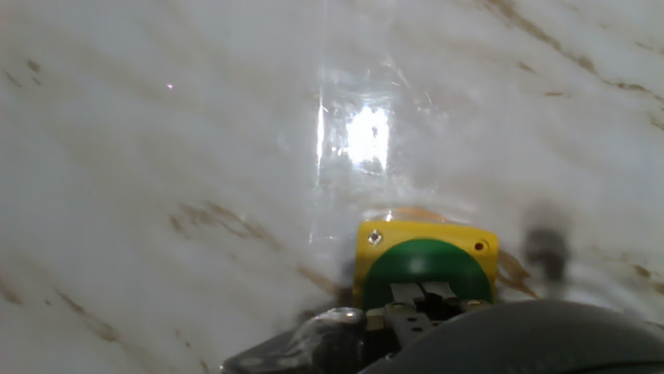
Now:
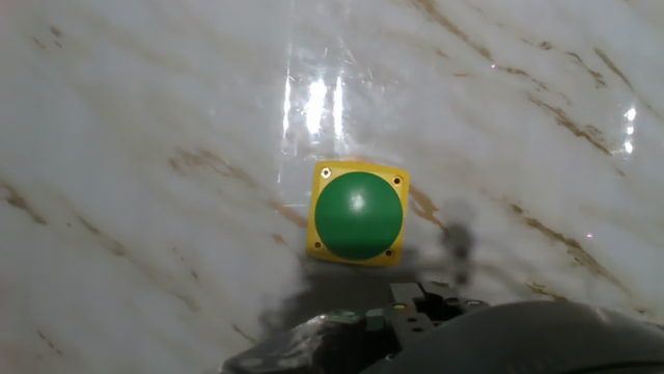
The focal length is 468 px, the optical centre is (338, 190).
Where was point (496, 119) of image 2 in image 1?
[606, 153]
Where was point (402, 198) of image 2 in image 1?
[487, 271]
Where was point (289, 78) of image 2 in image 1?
[323, 109]
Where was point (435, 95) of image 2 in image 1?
[518, 122]
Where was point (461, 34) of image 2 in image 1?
[550, 41]
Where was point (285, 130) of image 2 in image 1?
[318, 175]
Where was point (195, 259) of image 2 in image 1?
[203, 348]
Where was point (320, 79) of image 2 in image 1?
[361, 108]
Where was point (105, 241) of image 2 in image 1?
[90, 325]
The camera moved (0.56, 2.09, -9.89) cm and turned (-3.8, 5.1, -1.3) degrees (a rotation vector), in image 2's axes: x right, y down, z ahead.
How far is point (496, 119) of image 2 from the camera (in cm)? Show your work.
Match in image 1: (606, 153)
Lens distortion: small
With the camera's turn undone = (606, 153) rotated by (3.8, -5.1, 1.3) degrees = (556, 129)
Shift in x = 556 - 496 = 60 px
Pixels from centre = 556 - 338 = 218 px
Depth = (focal length * move right - pixels from centre * move ahead) / shift = (468 * 0.56 - 218 * (-9.89)) / 60 = (262.08 - (-2156.02)) / 60 = 2418.1 / 60 = 40.3 cm
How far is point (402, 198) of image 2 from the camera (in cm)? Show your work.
Match in image 1: (487, 271)
Lens distortion: small
With the camera's turn undone = (487, 271) rotated by (3.8, -5.1, 1.3) degrees = (440, 241)
Shift in y = 241 - 198 = 43 px
Pixels from centre = 241 - 190 = 51 px
Depth = (focal length * move down - pixels from centre * move ahead) / shift = (468 * 2.09 - 51 * (-9.89)) / 43 = (978.12 - (-504.39)) / 43 = 1482.51 / 43 = 34.5 cm
